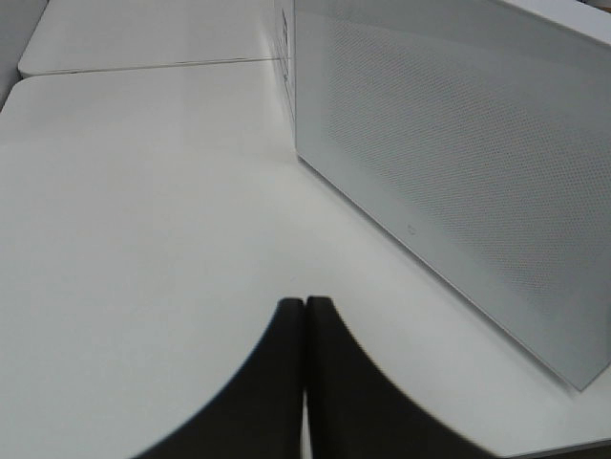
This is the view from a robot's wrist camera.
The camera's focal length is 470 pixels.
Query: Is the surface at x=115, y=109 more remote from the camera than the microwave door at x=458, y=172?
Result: yes
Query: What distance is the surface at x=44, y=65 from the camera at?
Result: approx. 0.666 metres
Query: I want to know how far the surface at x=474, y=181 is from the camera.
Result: approx. 0.333 metres
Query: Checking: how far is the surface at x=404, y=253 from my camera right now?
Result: approx. 0.447 metres
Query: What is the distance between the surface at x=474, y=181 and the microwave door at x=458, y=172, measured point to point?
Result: approx. 0.013 metres
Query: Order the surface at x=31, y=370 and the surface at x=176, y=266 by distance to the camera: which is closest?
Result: the surface at x=31, y=370
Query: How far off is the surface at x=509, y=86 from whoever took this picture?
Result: approx. 0.277 metres
